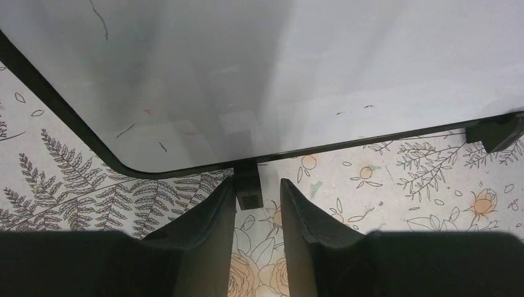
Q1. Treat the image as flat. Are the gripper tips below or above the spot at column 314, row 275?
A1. Above.

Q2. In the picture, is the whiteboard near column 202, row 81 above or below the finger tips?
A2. Above.

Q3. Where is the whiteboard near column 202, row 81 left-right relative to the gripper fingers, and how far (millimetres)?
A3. Left: 18 mm.

